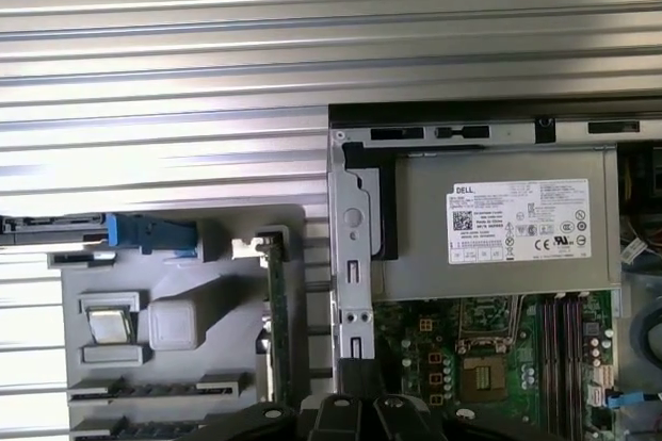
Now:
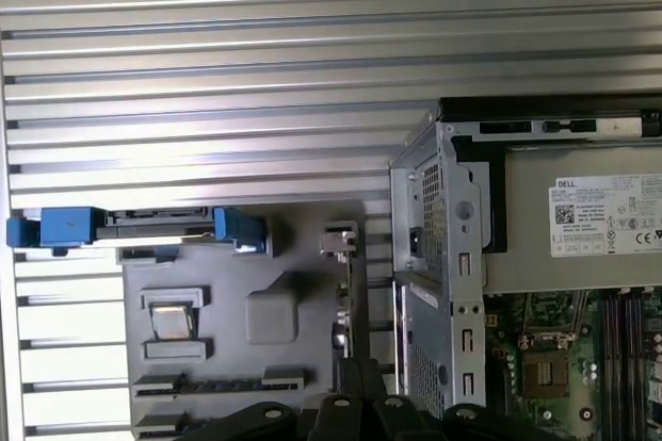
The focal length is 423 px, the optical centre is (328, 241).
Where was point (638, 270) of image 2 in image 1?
[542, 276]
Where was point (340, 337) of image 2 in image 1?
[264, 341]
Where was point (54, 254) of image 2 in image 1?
out of view
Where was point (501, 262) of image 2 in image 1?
[398, 269]
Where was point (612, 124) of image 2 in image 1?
[505, 130]
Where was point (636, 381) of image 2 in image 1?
[574, 386]
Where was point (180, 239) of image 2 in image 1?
[82, 245]
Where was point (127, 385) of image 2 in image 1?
[65, 389]
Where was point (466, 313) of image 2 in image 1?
[355, 321]
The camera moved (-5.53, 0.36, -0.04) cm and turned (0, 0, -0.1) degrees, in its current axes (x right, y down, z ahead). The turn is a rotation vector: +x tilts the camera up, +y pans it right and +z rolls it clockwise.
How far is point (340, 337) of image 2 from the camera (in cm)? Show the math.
In image 1: (264, 341)
Lens distortion: small
With the camera's turn undone = (264, 341) rotated by (0, 0, 0.1) degrees = (264, 341)
Disparity in x = 264 - 340 = -76 px
Pixels from centre = 264 - 328 = -64 px
Depth = (focal length * move right - pixels from centre * move ahead) / disparity = (423 * (-5.53) - (-64) * (-0.04)) / (-76) = (-2339.19 - 2.56) / (-76) = -2341.75 / (-76) = 30.8 cm
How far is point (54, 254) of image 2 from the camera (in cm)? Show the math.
In image 1: out of view, so can't triangulate
Depth: about 24.3 cm
